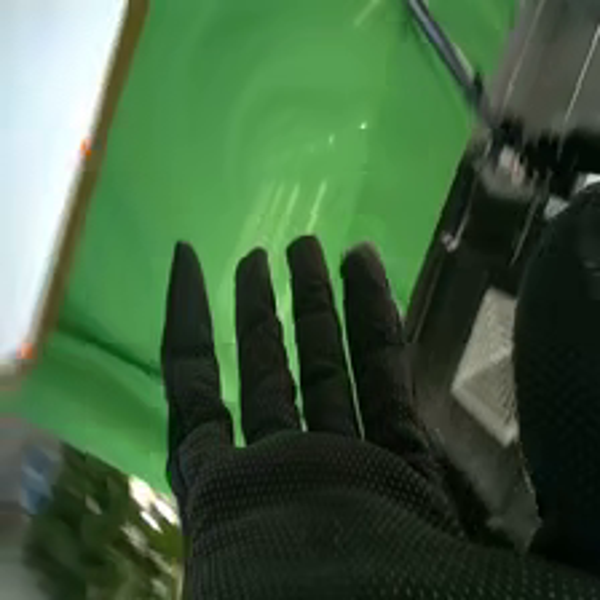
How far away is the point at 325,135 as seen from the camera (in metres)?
1.257

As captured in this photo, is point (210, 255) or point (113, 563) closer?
point (210, 255)

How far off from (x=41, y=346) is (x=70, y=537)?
5.330ft

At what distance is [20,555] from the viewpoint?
2.127 metres

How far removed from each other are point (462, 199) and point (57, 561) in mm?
3511

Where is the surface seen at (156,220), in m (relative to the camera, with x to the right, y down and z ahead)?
(-0.560, -0.166, 1.157)

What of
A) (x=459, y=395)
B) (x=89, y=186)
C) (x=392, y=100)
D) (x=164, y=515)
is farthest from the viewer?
(x=164, y=515)

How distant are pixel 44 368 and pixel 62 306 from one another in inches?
5.47

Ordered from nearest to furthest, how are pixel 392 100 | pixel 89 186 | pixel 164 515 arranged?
pixel 89 186, pixel 392 100, pixel 164 515

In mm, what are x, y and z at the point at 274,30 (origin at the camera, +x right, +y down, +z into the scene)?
(-108, -576, 1155)

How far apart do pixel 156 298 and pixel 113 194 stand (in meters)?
0.265

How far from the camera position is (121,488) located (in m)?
2.328

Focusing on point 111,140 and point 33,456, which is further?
point 33,456

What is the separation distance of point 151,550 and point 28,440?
98.6cm

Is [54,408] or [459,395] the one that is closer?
[54,408]

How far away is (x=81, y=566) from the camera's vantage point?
223.9 centimetres

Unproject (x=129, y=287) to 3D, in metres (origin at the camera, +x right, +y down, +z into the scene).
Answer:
(-0.676, -0.022, 1.178)

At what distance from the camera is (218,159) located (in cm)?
117.1

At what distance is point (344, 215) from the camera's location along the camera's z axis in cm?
132.0

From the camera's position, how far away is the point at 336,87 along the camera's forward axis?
124.1 cm

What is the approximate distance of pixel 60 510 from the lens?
7.180ft

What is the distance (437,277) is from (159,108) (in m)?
2.115

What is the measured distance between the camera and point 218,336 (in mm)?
1246
